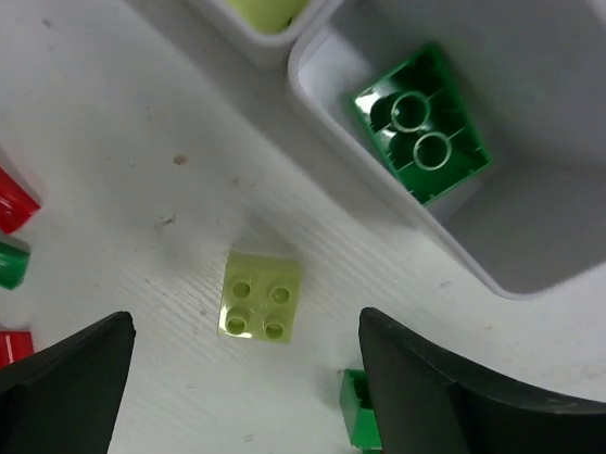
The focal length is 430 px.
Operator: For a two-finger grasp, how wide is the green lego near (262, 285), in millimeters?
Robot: Probably around 30 mm.
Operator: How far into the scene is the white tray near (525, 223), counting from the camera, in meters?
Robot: 0.141 m, roughly.
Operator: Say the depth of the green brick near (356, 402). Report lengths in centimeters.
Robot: The camera is 18.7 cm from the green brick near (356, 402).
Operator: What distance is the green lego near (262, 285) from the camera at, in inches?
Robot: It's about 6.9 in away.
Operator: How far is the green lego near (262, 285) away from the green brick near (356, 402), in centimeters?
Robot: About 6.7 cm, straight-line.
